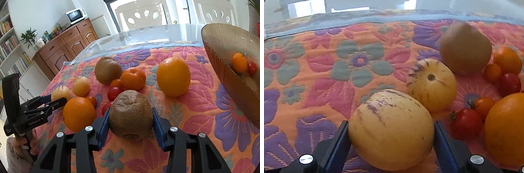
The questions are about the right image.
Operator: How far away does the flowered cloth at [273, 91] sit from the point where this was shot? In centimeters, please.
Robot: Roughly 16.2 centimeters from the viewpoint.
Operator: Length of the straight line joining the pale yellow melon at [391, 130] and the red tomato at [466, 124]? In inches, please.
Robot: Just about 2.8 inches.
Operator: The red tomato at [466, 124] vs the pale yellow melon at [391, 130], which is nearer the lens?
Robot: The pale yellow melon, I think.
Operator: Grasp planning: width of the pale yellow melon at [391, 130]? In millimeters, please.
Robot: Somewhere near 48 millimeters.
